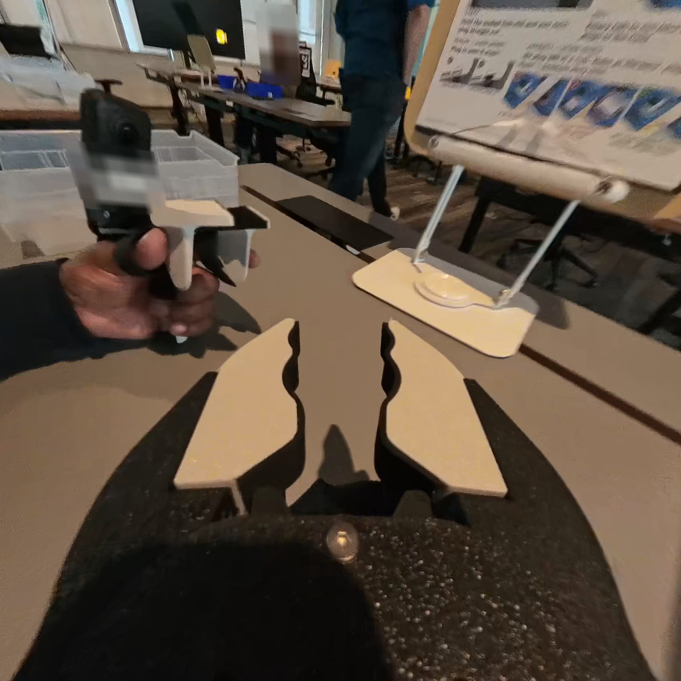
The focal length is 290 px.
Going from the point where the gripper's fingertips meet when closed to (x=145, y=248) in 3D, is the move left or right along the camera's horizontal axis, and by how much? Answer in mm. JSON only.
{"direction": "left", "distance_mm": 132}

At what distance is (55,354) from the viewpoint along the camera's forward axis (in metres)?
0.263

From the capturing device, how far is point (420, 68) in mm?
368

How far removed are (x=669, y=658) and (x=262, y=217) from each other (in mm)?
356

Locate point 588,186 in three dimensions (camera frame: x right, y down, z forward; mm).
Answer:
(232, -145, 268)

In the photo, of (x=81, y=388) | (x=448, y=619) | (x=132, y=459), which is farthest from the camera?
(x=81, y=388)

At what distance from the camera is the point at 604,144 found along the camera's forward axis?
266 mm

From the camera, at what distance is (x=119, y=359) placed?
0.267 meters

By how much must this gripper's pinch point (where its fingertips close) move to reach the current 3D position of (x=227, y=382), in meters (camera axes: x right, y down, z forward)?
(-0.036, 0.021, -0.056)

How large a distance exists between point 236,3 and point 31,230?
6.840 m

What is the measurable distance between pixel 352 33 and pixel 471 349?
204.1cm

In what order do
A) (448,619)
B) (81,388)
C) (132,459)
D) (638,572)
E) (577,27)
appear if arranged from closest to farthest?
(448,619) < (132,459) < (638,572) < (81,388) < (577,27)

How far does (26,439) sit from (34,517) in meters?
0.063

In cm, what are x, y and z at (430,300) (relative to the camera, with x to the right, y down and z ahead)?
(11.9, -5.2, 37.7)

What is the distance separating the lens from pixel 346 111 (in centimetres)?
250.6

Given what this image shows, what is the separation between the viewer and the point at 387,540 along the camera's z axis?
5.0cm

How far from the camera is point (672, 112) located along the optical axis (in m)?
0.236

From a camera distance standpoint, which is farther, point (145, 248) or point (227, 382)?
point (145, 248)

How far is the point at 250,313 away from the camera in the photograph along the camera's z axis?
0.333 m

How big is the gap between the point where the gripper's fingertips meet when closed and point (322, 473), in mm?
125

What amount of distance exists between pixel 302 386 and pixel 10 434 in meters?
0.214

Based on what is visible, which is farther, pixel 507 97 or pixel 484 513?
pixel 507 97

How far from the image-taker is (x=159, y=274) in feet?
0.782

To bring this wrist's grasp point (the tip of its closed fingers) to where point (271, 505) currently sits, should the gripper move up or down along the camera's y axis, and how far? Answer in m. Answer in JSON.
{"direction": "down", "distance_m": 0.041}

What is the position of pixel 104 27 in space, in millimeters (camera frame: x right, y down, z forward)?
(-3835, -5093, 4649)

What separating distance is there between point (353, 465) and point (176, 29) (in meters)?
6.774

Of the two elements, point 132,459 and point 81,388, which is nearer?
point 132,459
